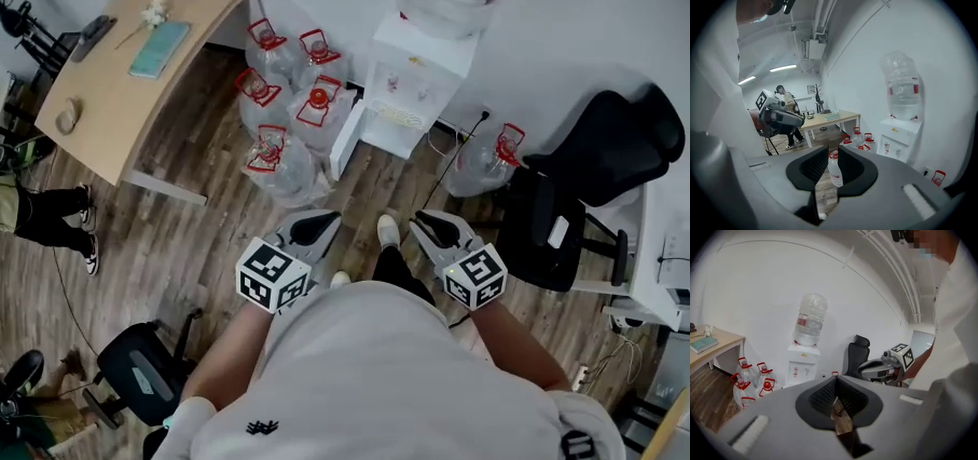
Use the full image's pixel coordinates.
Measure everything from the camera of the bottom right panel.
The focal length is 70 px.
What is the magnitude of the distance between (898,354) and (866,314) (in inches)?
46.59

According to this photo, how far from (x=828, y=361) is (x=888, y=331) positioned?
163.4 cm

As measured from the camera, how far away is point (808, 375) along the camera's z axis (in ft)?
2.24

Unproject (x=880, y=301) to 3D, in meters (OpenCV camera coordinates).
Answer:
(1.010, -0.936, 1.226)

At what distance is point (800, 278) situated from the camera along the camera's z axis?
60.7 cm

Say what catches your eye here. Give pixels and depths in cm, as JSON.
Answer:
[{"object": "dispenser", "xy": [802, 366], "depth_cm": 62.4}]

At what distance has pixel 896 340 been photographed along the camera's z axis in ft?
6.21

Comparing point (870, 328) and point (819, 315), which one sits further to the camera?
point (870, 328)

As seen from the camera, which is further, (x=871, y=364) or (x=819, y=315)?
(x=819, y=315)

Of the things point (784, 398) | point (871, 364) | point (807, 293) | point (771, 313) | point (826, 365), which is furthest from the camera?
point (826, 365)

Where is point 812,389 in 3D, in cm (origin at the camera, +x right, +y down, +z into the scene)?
(-2.4, 5.0, 7.2)

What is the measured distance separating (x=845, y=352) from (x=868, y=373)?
3.094ft

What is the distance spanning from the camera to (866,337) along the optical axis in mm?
1247

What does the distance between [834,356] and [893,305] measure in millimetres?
2106

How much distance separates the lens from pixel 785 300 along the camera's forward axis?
61.7 cm

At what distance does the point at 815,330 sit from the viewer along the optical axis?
2.056 ft

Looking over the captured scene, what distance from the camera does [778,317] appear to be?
24.92 inches

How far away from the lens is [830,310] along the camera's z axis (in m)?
0.87
